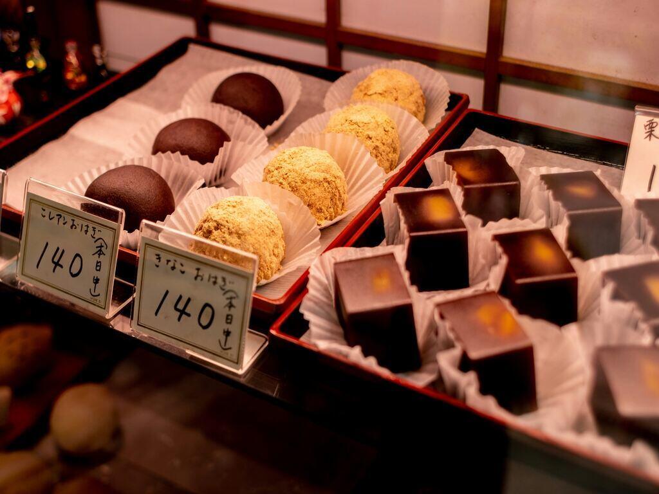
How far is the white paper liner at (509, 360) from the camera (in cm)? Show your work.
Edges: (447, 333), (563, 334)
Actual span ≈ 5.1 cm
Span in the image = √((563 - 447)² + (334 - 333)²) = 116 px
Focal length ≈ 630 px
Distance from the camera = focal length · actual span / span in the image = 630 · 5.1 / 116 = 27.7 cm
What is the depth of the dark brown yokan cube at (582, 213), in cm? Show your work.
Edges: (571, 171), (604, 255)
Actual span ≈ 4.9 cm
Span in the image = √((604 - 571)² + (255 - 171)²) = 90 px
Distance from the camera = focal length · actual span / span in the image = 630 · 4.9 / 90 = 34.3 cm
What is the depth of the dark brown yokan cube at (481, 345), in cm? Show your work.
Edges: (472, 294), (520, 414)
Actual span ≈ 5.5 cm
Span in the image = √((520 - 472)² + (414 - 294)²) = 129 px
Distance from the camera = focal length · actual span / span in the image = 630 · 5.5 / 129 = 26.9 cm
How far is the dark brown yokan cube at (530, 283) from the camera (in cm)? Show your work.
Edges: (546, 228), (546, 321)
Actual span ≈ 4.5 cm
Span in the image = 321 - 228 = 93 px
Distance from the camera = focal length · actual span / span in the image = 630 · 4.5 / 93 = 30.5 cm
